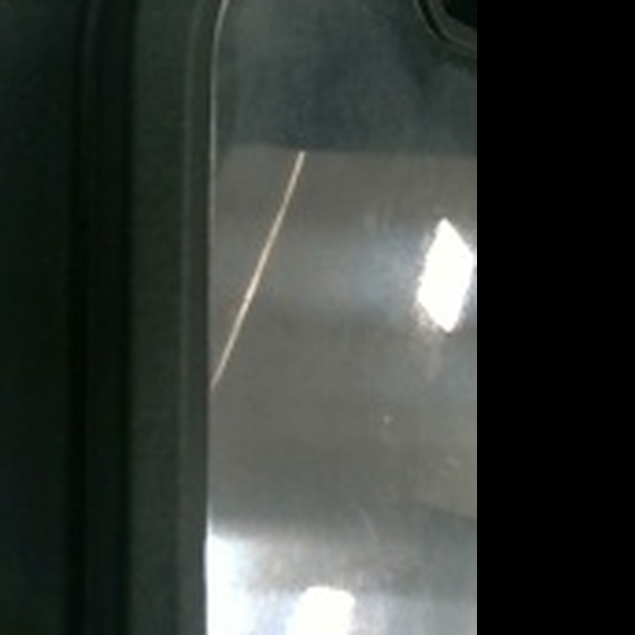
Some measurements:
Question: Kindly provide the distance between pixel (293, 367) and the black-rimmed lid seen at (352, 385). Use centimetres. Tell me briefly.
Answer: Roughly 0.7 centimeters.

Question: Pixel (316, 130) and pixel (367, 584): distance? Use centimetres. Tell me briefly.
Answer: 3.8 centimeters or so.

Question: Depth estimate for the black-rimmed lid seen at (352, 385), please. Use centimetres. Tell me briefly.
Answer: Looks like 6.6 centimeters.

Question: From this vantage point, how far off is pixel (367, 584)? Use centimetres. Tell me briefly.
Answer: That's 6.8 centimeters.

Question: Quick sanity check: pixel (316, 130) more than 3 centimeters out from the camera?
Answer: Yes.

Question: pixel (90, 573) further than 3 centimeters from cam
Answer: Yes.

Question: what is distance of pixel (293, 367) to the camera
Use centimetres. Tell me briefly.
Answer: Pixel (293, 367) sits about 6.1 centimeters away.

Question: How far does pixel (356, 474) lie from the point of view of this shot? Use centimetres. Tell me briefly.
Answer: The camera is 6.6 centimeters from pixel (356, 474).

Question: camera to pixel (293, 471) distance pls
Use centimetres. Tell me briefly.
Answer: It's about 6.1 centimeters away.

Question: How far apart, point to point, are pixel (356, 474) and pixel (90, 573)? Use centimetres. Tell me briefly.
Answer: Around 2.3 centimeters.

